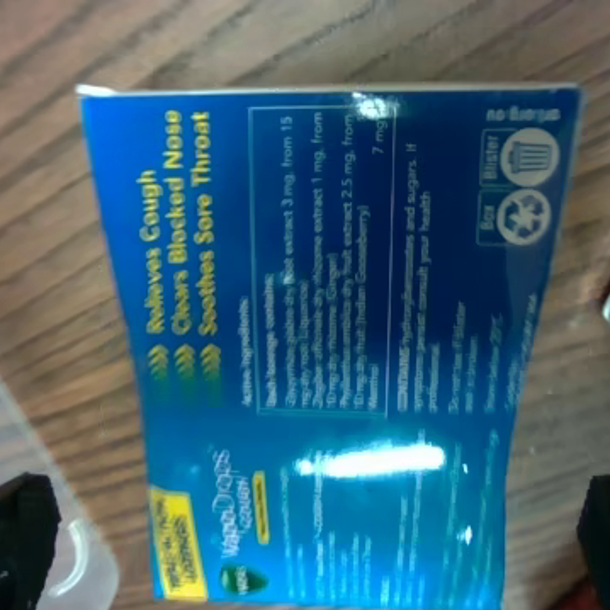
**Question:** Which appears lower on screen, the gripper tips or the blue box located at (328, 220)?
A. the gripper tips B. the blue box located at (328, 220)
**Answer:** A

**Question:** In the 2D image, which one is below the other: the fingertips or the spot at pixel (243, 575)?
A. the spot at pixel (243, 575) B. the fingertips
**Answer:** A

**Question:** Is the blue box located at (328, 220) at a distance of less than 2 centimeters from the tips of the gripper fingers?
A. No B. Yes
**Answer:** A

